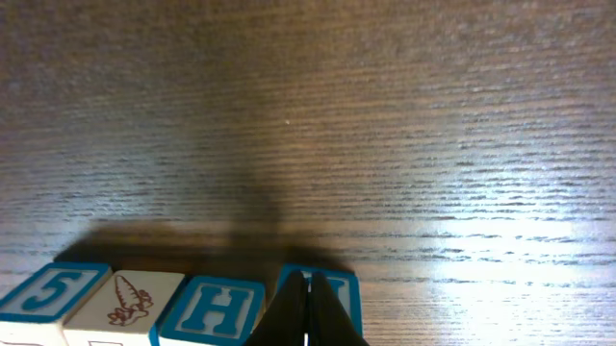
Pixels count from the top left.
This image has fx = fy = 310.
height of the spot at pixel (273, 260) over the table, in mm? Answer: Approx. 0 mm
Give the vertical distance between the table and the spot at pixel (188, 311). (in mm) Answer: Approx. 19 mm
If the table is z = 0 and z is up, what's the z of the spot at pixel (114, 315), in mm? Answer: Approx. 25 mm
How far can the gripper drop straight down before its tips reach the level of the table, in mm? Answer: Approx. 23 mm
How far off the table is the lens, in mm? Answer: Approx. 97 mm
